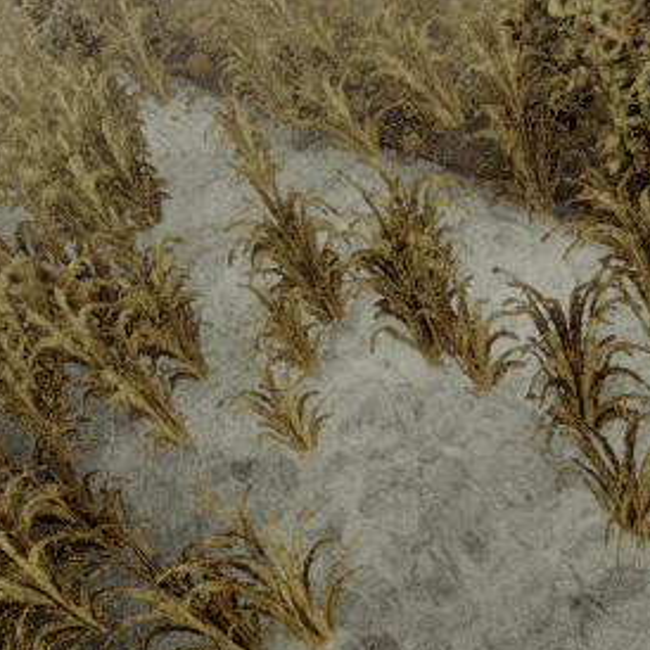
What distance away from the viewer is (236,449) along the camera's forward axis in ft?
20.8

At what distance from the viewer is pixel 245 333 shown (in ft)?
23.2

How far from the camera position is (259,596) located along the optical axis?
4.51 metres

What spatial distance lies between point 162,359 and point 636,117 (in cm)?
456

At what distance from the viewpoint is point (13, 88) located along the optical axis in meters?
8.62

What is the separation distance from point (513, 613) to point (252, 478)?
2.12 m

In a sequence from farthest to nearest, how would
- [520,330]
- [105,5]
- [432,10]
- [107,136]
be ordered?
[105,5]
[432,10]
[107,136]
[520,330]

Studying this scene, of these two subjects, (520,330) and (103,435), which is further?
(103,435)

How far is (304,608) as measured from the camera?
174 inches

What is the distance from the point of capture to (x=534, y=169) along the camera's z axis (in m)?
6.14

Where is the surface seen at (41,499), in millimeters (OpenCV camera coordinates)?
(-1961, 1158, 5376)

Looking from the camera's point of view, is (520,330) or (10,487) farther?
(520,330)

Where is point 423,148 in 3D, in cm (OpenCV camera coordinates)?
(98, -180, 749)

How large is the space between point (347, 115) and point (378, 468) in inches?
131

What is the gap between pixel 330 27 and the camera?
302 inches

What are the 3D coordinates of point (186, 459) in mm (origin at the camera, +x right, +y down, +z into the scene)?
(-1160, 1056, 6455)

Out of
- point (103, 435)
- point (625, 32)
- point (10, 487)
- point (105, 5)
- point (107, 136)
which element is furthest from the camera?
point (105, 5)

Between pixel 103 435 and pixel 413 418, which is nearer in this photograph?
pixel 413 418

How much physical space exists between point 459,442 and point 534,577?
3.40 feet

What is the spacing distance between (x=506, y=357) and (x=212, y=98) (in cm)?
590

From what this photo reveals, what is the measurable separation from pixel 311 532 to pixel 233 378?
1621 mm

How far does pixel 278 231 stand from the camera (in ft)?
18.9

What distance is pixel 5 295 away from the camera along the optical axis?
643 cm
